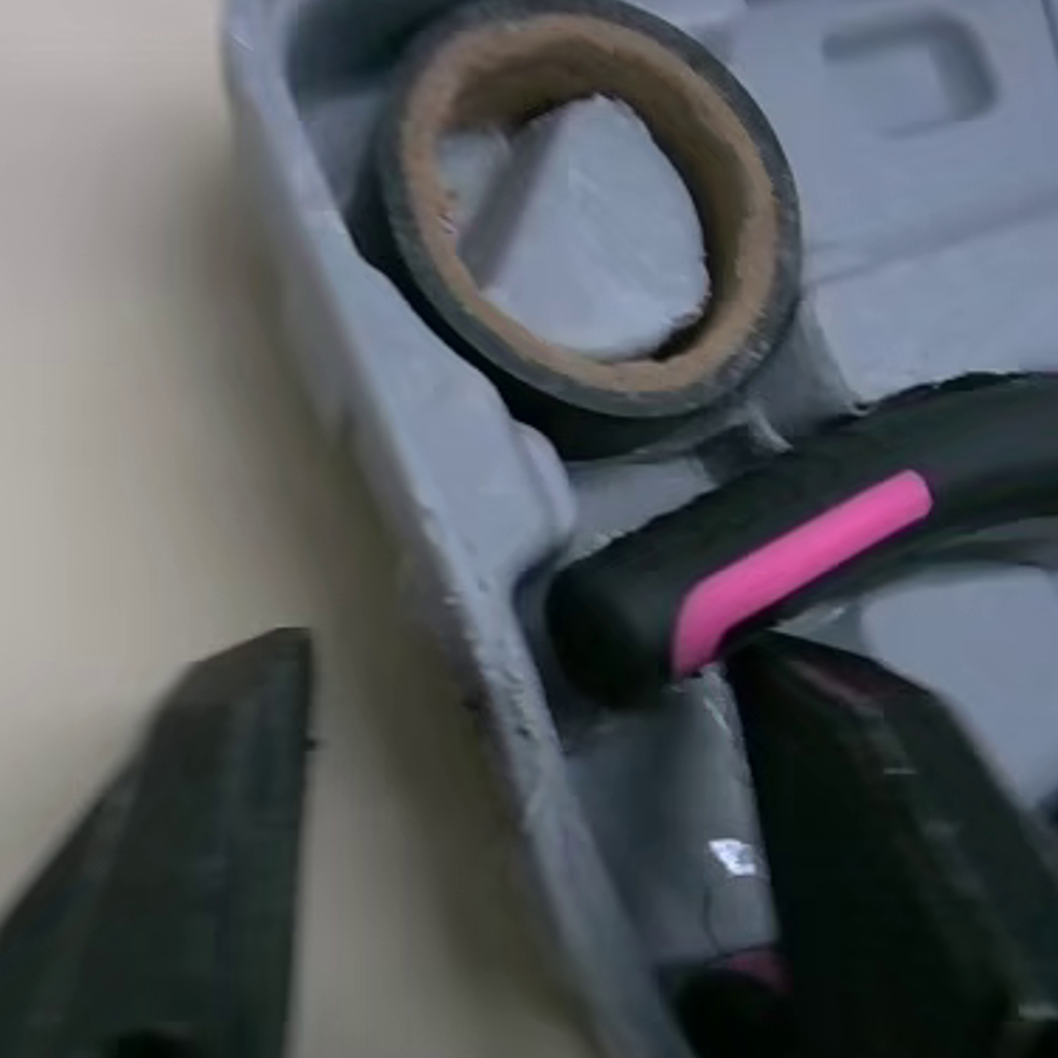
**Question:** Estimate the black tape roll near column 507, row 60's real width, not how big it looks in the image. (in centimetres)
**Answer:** 4.2

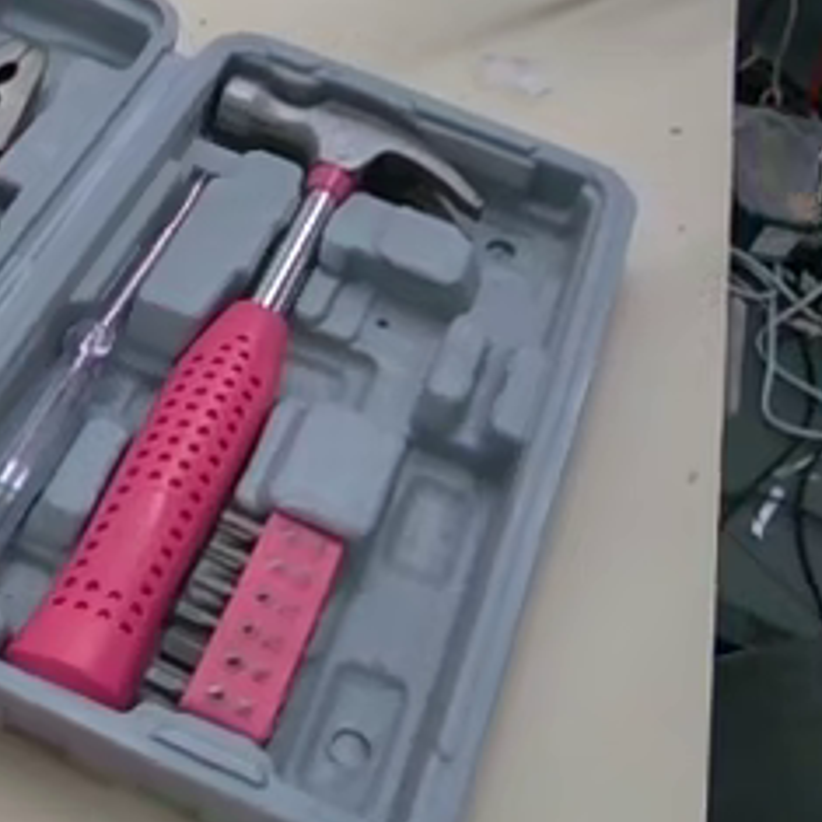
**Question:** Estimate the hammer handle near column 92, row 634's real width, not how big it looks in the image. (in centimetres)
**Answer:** 2.3

